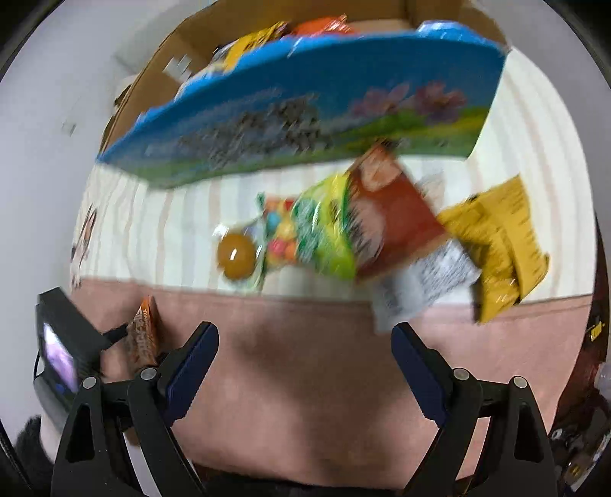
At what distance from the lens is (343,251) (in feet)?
0.44

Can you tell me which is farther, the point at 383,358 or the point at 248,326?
the point at 248,326

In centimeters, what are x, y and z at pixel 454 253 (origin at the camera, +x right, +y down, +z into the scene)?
(9.3, -0.4, 12.4)

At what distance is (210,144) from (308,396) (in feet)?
0.68

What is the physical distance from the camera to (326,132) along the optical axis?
0.452 feet

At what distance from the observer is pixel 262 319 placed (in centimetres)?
18.0

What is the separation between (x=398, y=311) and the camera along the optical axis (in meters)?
0.14

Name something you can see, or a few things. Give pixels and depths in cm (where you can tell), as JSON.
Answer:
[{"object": "green candy bag", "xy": [321, 233], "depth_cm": 13.9}, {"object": "round amber sweet", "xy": [235, 252], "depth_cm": 16.8}, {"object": "brown packet", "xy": [390, 221], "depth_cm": 12.2}, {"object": "white wall", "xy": [46, 114]}, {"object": "cardboard box", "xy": [306, 114]}, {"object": "yellow bag", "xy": [497, 237]}]

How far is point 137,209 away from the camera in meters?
0.24

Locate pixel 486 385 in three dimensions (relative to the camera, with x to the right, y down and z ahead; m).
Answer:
(0.066, 0.045, 0.056)

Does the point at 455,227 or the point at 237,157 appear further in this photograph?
the point at 237,157

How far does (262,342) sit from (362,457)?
0.13 meters

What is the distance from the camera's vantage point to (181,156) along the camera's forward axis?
0.16 m

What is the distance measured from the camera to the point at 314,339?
16.5 centimetres

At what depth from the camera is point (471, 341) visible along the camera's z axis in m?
0.12

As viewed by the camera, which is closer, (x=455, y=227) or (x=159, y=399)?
(x=159, y=399)

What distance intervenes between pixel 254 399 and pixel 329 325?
0.328ft

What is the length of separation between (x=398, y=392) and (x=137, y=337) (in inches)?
10.04
